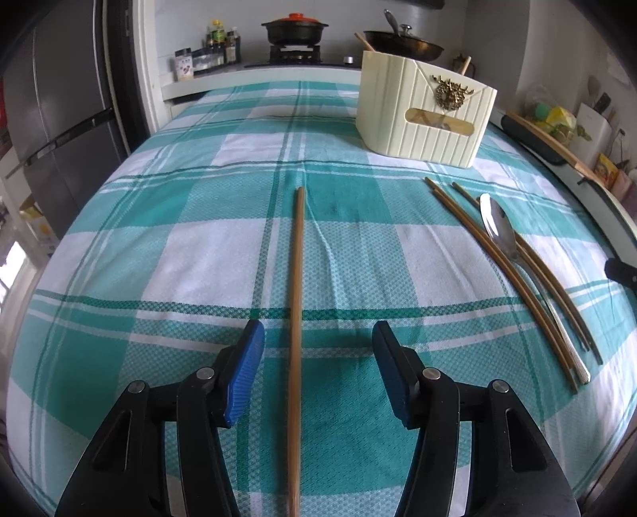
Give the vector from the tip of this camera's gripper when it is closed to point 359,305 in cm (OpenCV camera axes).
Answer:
(2.5, -1.1, 0.7)

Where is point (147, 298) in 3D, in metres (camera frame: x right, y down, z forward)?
(-0.109, 0.022, 0.131)

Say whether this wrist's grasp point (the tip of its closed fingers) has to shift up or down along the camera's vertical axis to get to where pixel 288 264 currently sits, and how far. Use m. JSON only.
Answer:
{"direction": "up", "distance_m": 0.034}

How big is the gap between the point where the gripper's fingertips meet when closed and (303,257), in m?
0.049

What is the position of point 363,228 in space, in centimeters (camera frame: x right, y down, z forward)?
(3.5, -2.6, 17.9)

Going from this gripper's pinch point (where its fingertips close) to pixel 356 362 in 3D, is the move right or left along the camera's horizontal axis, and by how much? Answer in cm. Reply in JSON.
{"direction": "right", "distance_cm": 2.0}

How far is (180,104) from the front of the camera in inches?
21.87

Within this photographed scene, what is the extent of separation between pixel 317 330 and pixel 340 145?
0.236m

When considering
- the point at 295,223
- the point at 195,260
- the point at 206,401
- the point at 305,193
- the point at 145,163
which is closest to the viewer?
the point at 206,401

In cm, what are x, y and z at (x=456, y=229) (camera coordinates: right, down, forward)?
(12.0, -2.9, 18.6)

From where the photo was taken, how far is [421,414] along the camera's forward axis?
0.200 feet

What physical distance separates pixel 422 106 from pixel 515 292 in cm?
21.1

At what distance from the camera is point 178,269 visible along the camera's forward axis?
14.8cm

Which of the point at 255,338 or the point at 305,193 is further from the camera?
the point at 305,193

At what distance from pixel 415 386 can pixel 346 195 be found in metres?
0.170

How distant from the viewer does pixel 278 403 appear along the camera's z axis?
101 millimetres

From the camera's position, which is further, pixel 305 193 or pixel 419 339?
pixel 305 193

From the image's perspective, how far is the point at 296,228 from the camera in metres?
0.175

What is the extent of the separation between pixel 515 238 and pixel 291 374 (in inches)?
9.50

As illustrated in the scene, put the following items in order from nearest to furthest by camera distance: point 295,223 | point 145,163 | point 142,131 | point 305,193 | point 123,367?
point 123,367
point 295,223
point 305,193
point 145,163
point 142,131

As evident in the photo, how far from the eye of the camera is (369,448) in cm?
8.7

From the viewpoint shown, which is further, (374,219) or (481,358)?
(374,219)

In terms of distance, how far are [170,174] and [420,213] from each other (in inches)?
10.39

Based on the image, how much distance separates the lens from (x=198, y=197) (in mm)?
199

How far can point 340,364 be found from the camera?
11.5cm

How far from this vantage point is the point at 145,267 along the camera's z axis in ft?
0.482

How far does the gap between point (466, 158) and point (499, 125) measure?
1.688 feet
